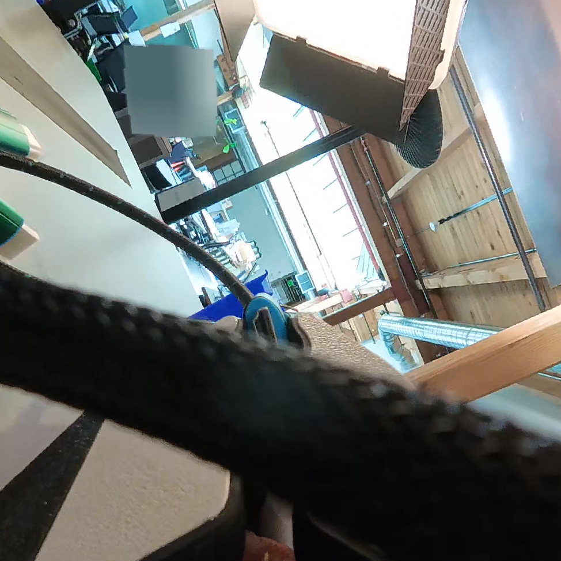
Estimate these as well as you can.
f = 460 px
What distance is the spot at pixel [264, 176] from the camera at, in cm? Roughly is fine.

The camera is 142 cm from the spot at pixel [264, 176].

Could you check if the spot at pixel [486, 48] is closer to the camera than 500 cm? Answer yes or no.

yes

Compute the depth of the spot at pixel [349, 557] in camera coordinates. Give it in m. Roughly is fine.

0.06 m or so.

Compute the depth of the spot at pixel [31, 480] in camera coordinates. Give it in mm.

Its depth is about 71 mm.

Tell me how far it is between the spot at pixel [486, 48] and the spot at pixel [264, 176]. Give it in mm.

It comes to 1417 mm.

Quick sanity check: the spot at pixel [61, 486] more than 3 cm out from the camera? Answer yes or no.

yes

